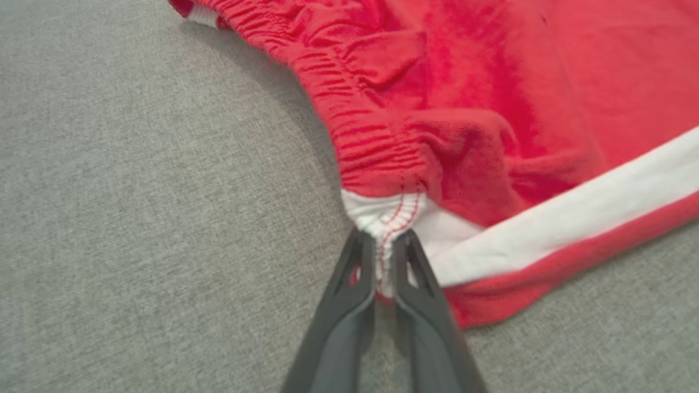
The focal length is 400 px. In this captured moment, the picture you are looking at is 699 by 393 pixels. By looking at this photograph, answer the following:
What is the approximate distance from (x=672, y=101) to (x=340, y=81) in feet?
0.429

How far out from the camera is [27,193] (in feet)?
0.449

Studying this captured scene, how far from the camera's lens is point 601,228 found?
112 millimetres

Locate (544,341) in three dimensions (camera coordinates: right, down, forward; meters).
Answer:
(0.053, 0.040, 0.103)

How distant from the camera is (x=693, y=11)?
180mm

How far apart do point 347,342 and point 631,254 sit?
0.100 metres

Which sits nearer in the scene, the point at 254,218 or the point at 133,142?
the point at 254,218

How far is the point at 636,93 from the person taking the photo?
5.92 inches

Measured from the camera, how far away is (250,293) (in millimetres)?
111

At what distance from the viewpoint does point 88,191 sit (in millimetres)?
136

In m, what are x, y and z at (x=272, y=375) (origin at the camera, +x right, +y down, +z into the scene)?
(-0.020, 0.046, 0.099)

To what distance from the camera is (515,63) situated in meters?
0.135

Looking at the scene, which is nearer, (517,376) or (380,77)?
(517,376)

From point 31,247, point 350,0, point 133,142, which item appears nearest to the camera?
point 31,247

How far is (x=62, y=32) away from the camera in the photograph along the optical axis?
21.1cm

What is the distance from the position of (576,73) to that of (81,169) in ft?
0.627

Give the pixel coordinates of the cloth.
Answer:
[575, 62]

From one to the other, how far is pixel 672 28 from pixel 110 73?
25.5 cm
